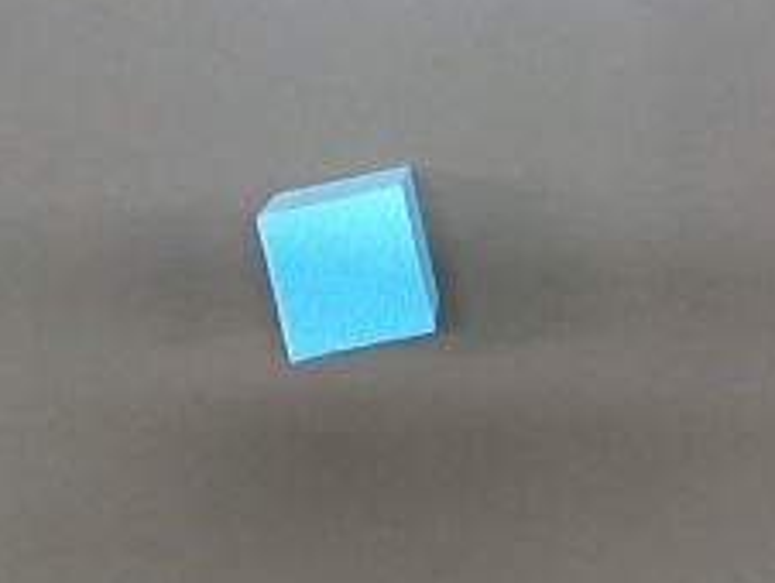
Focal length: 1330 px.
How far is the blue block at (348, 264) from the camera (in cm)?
52.2
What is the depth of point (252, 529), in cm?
60.0
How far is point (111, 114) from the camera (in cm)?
57.3
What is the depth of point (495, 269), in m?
0.582
